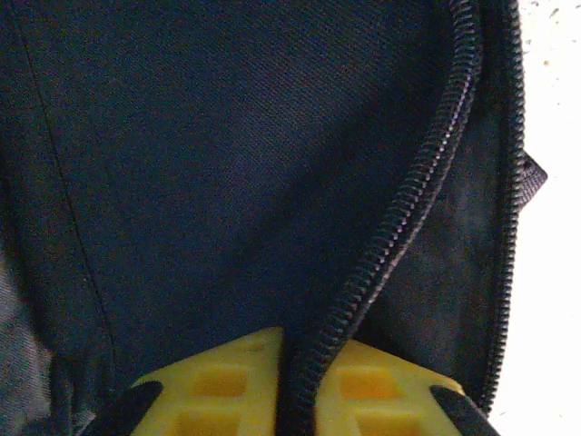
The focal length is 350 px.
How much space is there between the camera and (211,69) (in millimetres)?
112

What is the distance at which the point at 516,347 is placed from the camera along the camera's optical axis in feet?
0.488

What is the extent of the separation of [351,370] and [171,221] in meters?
0.084

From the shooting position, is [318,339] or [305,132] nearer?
[318,339]

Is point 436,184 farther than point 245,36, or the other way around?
point 245,36

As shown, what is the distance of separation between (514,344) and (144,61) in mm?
182

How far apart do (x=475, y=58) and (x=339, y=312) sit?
0.200 ft

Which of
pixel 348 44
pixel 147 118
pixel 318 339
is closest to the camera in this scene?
pixel 318 339

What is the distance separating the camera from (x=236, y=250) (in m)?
0.119

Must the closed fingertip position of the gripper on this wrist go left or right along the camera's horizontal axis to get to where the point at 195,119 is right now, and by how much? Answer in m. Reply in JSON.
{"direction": "left", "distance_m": 0.032}

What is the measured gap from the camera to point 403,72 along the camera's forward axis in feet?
0.304

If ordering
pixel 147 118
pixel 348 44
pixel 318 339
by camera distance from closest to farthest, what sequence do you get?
1. pixel 318 339
2. pixel 348 44
3. pixel 147 118

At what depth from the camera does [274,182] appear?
0.111m

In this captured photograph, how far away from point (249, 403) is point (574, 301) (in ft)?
0.476

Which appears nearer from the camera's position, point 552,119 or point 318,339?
point 318,339

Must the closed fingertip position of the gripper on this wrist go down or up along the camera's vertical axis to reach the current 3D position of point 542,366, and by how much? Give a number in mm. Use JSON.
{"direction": "down", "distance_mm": 29}

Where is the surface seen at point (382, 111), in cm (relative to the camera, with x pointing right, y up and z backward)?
(2.5, 2.9, -9.7)

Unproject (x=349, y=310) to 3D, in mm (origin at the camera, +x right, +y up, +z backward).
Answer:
(11, -18, -68)

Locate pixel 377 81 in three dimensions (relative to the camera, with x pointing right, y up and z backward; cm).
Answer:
(2.4, 3.7, -9.7)

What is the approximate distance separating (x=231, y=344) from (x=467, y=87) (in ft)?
0.249

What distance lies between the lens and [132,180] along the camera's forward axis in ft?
0.424

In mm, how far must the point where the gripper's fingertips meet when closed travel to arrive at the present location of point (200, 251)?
51

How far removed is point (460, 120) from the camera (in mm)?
74

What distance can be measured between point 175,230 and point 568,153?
0.147 meters

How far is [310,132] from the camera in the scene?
0.345ft

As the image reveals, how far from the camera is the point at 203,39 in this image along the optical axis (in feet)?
0.363

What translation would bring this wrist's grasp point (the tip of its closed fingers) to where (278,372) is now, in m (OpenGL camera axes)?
(-0.004, 0.004, 0.023)
